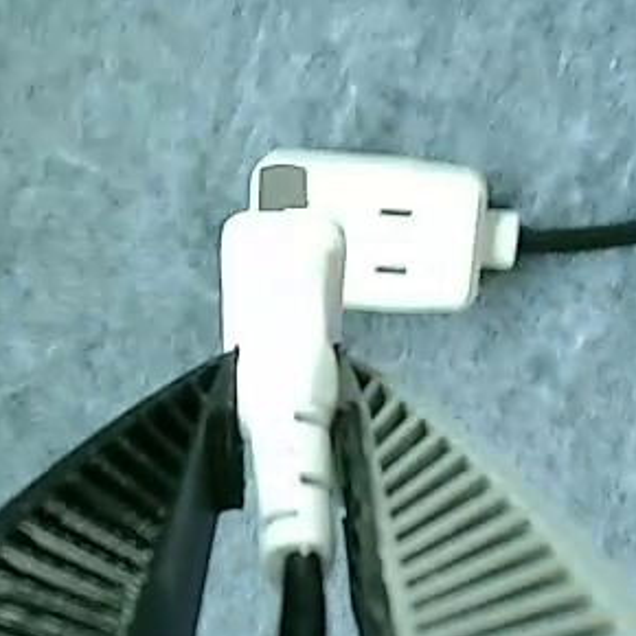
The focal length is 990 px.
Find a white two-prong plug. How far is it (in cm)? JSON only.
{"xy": [279, 321], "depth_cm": 12.4}
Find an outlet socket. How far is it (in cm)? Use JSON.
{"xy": [400, 235], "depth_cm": 20.4}
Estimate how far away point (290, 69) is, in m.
0.221
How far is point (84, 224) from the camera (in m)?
0.242
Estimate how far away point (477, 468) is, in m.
0.106
